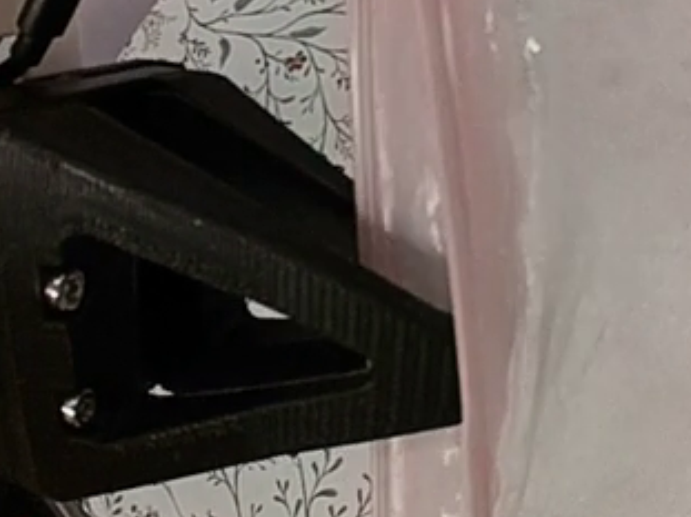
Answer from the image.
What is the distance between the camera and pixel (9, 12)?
Approximately 127 millimeters.
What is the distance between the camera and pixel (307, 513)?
Approximately 369 millimeters.
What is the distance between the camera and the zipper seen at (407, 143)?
Approximately 117 millimeters.
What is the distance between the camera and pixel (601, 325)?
Approximately 318 millimeters.
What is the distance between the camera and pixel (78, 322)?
Approximately 116 millimeters.
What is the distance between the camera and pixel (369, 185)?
Approximately 117 millimeters.
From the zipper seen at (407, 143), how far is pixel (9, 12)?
Approximately 78 millimeters.
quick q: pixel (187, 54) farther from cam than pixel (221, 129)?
Yes.
